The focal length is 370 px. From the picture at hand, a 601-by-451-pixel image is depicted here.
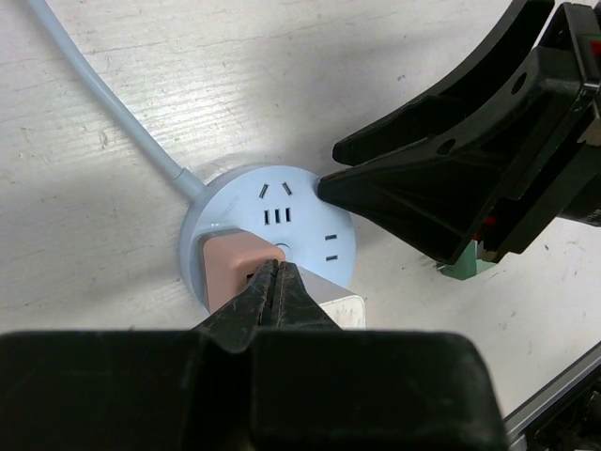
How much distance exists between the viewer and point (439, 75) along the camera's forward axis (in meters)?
0.270

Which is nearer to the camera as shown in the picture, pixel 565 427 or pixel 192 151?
pixel 192 151

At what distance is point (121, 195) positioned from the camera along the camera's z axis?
0.194 meters

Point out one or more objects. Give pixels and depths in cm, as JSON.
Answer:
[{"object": "pink plug", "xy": [232, 268], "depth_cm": 14.3}, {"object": "white adapter", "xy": [345, 306], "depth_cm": 16.2}]

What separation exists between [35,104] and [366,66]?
0.629ft

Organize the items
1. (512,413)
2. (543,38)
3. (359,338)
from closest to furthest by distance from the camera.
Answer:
(359,338) → (543,38) → (512,413)

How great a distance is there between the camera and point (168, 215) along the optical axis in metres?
0.205

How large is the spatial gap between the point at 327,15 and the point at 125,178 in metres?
0.156

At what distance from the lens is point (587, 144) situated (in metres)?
0.116

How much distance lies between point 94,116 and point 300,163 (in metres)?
0.117

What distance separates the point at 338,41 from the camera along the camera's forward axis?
0.233 meters

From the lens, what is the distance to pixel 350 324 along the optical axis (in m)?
0.164

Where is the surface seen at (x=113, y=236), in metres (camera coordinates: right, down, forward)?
(-0.096, 0.004, 0.195)

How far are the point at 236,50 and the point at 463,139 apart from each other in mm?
136

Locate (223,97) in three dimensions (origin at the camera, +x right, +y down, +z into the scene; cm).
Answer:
(-4.0, -7.5, 20.8)

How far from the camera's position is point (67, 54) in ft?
0.573

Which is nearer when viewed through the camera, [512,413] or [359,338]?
[359,338]

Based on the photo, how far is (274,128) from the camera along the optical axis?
0.224m
